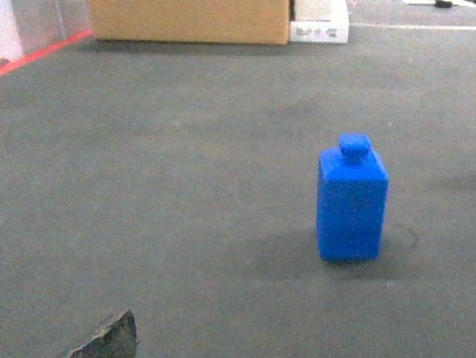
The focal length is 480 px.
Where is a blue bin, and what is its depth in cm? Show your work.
Pixel: (353, 176)
Opposite edges: (350, 259), (354, 134)
Size in the image = sqrt((354 - 350)**2 + (259 - 134)**2) = 125 px
Real size ~ 9.6 cm
Depth = focal length * real size / size in the image = 480 * 9.6 / 125 = 36.9 cm
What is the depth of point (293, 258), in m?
0.373
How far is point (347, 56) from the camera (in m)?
1.026
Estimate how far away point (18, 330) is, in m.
0.304
